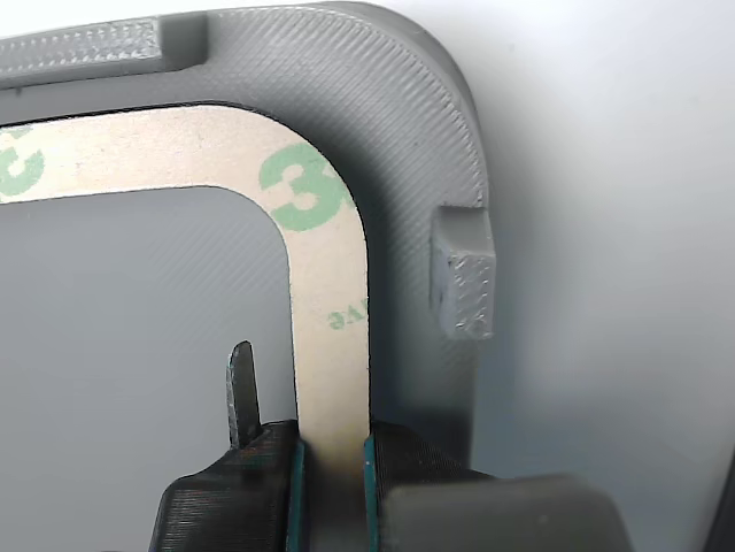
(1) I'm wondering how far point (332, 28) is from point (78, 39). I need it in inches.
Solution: 1.5 in.
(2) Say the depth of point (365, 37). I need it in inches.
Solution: 4.4 in.
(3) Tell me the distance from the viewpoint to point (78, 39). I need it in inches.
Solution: 3.7 in.
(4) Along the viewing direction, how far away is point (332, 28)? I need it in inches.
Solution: 4.4 in.
